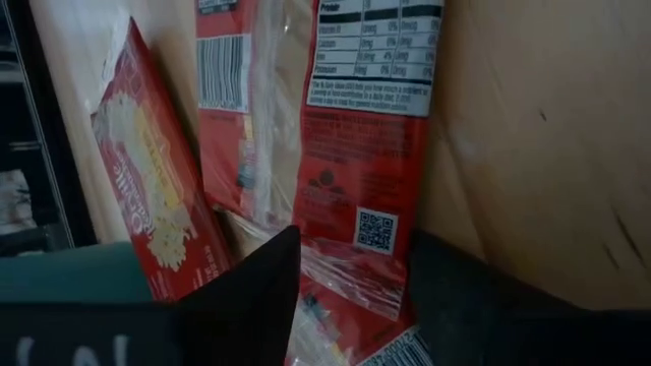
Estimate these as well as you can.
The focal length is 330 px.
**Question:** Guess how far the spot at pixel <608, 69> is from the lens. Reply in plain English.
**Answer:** Depth: 7.0 centimetres.

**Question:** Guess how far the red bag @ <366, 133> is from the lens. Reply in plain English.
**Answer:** Depth: 9.1 centimetres.

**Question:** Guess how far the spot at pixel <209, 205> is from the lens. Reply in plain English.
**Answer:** Depth: 16.9 centimetres.

